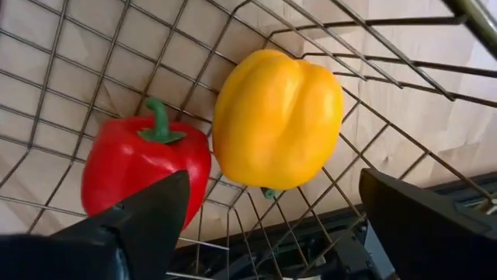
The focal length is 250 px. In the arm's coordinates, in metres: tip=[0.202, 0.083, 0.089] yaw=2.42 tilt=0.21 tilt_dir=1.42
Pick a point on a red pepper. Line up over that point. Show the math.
Red pepper: pixel (144, 165)
Spot straight below the gripper: (262, 145)
Offset right in the picture ≈ -0.062 m
Offset up in the picture ≈ -0.004 m
Picture right, in the arm's axes = (cos(yaw), sin(yaw)) = (cos(2.42), sin(2.42)) = (-0.751, 0.661)
Picture up, in the arm's axes = (-sin(yaw), cos(yaw)) = (-0.661, -0.751)
Move = offset right × picture right + offset up × picture up = -0.062 × (-0.751, 0.661) + (-0.004) × (-0.661, -0.751) = (0.049, -0.038) m
Target = tip + move = (0.202, 0.083) + (0.049, -0.038) = (0.251, 0.045) m
Distance to move = √(0.049² + (-0.038)²) = 0.062 m
Lined up already (within 0.02 m)? 0.062 ≥ 0.02, so no
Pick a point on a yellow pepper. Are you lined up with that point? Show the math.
Yellow pepper: pixel (277, 119)
Spot straight below the gripper: (262, 145)
Offset right in the picture ≈ 0.008 m
Offset up in the picture ≈ 0.014 m
Picture right, in the arm's axes = (cos(yaw), sin(yaw)) = (cos(2.42), sin(2.42)) = (-0.751, 0.661)
Picture up, in the arm's axes = (-sin(yaw), cos(yaw)) = (-0.661, -0.751)
Move = offset right × picture right + offset up × picture up = 0.008 × (-0.751, 0.661) + 0.014 × (-0.661, -0.751) = (-0.015, -0.005) m
Target = tip + move = (0.202, 0.083) + (-0.015, -0.005) = (0.187, 0.078) m
Distance to move = √((-0.015)² + (-0.005)²) = 0.016 m
Lined up (within 0.02 m)? 0.016 < 0.02, so yes
